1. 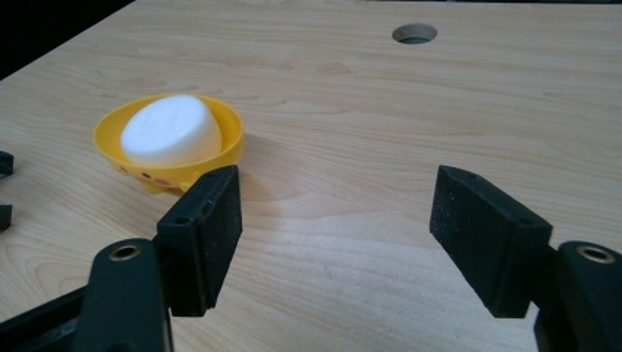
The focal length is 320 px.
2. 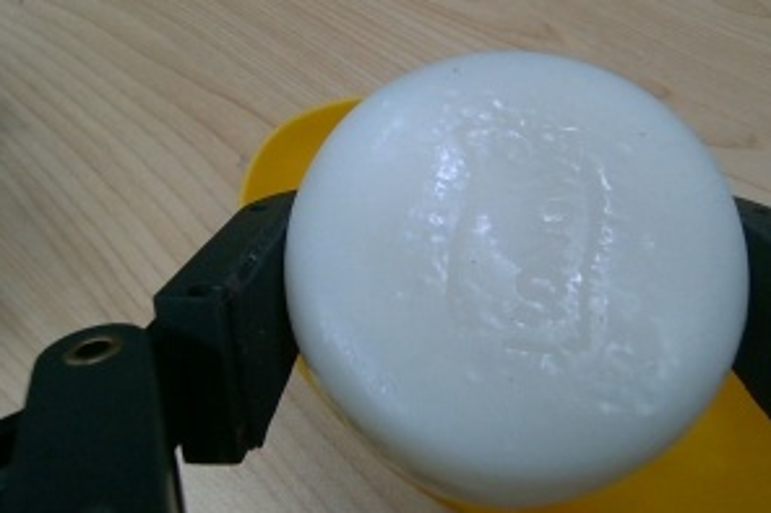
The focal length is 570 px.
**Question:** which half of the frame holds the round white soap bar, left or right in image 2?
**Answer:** right

